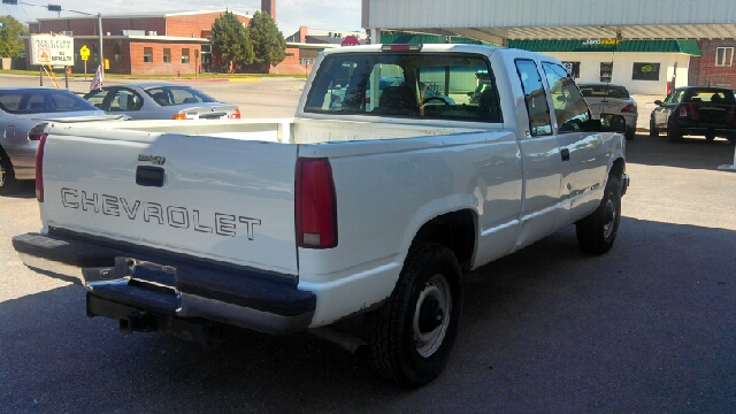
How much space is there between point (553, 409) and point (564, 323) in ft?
4.71

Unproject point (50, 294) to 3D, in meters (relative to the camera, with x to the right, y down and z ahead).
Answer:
(-2.45, 0.68, 5.55)

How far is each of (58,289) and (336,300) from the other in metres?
3.31

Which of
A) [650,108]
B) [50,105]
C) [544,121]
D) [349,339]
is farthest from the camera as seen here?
[650,108]

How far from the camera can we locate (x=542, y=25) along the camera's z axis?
17688 millimetres

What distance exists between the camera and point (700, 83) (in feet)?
165

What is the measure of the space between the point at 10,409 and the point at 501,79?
3629mm

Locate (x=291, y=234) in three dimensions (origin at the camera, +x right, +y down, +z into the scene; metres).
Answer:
(-0.34, 0.12, 3.24)

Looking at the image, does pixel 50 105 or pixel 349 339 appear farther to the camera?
pixel 50 105

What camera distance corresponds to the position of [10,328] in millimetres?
4832

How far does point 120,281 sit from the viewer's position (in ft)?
12.2

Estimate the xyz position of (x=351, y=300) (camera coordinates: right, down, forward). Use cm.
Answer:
(-8, 44, 339)

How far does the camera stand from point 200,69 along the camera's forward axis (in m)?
69.4

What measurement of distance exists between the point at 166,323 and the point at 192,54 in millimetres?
68449

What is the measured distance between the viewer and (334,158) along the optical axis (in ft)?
10.6

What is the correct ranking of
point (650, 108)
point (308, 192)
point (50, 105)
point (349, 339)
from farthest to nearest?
point (650, 108) > point (50, 105) > point (349, 339) > point (308, 192)

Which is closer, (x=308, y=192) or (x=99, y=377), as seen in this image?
(x=308, y=192)

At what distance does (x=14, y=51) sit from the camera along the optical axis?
75938 millimetres

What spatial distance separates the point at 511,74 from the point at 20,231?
5519 mm

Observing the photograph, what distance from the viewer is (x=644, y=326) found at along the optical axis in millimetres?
5156

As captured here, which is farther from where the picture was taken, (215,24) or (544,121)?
(215,24)

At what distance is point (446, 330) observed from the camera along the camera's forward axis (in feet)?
14.0

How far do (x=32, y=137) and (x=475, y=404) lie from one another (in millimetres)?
7890
